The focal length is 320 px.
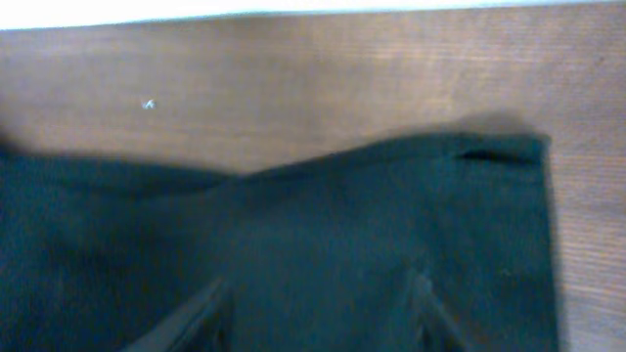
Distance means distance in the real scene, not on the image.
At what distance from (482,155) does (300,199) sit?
10.1 centimetres

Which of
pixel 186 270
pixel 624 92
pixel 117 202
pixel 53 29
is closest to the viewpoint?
pixel 624 92

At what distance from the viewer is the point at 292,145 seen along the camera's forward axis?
19.6cm

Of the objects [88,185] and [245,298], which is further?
[88,185]

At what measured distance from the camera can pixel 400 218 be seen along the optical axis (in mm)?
170

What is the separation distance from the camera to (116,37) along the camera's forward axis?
0.253 metres

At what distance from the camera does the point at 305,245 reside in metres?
0.183

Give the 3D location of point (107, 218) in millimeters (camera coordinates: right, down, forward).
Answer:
(-150, 32, 233)

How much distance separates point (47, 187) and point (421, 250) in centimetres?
28.7

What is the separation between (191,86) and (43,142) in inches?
5.85

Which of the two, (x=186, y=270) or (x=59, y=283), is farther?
(x=59, y=283)

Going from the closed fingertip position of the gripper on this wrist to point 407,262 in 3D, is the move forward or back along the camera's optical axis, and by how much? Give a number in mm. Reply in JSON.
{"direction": "forward", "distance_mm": 71}

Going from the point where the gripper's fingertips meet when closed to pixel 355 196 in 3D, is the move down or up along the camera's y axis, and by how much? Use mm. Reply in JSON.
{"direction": "up", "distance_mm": 23}

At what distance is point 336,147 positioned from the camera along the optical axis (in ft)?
0.613

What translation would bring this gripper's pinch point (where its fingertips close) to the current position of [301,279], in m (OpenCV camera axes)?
(-0.005, 0.025, 0.088)

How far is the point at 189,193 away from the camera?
21.3 cm

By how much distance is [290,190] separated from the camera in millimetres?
191

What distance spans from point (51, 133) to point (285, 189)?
216mm

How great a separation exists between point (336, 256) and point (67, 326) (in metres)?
0.210

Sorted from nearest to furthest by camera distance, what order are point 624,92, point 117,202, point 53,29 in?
point 624,92
point 117,202
point 53,29

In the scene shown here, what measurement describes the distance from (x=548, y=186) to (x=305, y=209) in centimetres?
12.4

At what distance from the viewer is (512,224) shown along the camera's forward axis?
15.4 centimetres

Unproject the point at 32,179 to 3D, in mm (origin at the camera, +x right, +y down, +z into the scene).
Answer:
(-230, 4, 260)

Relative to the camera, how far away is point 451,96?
171mm

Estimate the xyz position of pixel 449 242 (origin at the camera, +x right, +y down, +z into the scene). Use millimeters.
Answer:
(71, 34, 161)

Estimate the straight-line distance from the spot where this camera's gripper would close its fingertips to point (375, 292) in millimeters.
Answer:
87

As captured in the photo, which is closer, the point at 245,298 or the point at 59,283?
the point at 245,298
